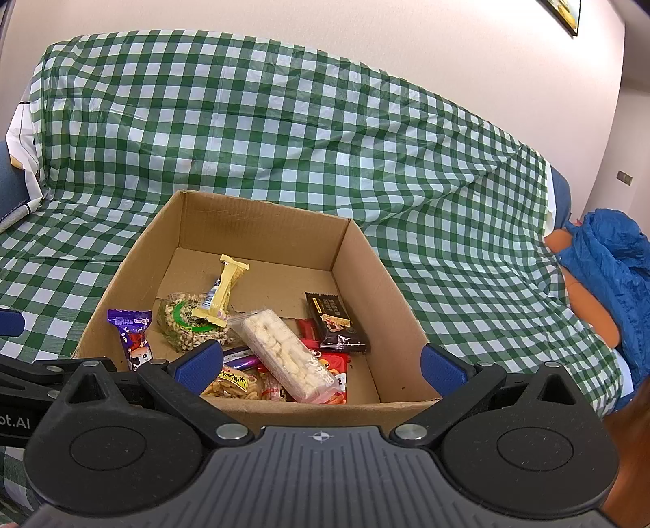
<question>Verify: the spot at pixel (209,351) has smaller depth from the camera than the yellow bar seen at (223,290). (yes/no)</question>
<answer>yes</answer>
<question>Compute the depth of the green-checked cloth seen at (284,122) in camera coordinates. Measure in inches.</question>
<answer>25.9 in or so.</answer>
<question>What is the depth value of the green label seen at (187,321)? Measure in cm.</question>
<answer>Somewhere near 27.5 cm.</answer>
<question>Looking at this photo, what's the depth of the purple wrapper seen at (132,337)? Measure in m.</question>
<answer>0.180 m, roughly.</answer>
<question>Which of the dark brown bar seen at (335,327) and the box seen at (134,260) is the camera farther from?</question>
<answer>Probably the dark brown bar.</answer>
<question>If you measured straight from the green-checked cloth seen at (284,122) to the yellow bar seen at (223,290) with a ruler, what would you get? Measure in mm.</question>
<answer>Close to 514 mm.</answer>
